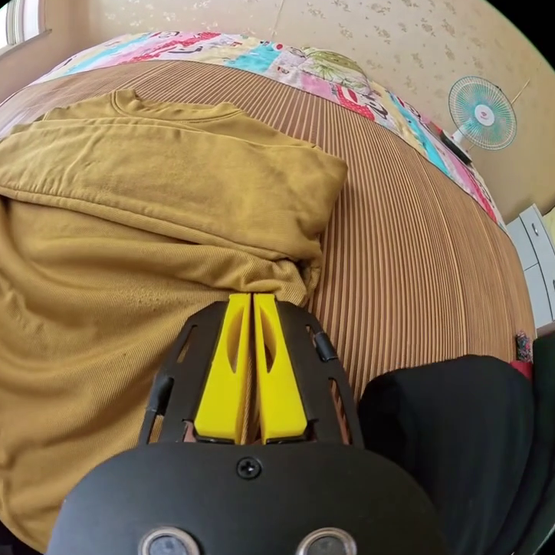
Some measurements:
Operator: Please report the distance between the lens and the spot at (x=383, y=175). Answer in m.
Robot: About 0.375 metres.
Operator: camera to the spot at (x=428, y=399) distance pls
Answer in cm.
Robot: About 11.6 centimetres.
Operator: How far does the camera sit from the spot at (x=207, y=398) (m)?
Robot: About 0.061 metres.
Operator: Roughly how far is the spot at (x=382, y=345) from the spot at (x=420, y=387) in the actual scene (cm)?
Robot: About 8.4 centimetres.
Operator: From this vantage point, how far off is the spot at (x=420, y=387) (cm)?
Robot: About 12.5 centimetres.
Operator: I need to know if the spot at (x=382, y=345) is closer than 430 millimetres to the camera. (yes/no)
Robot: Yes.
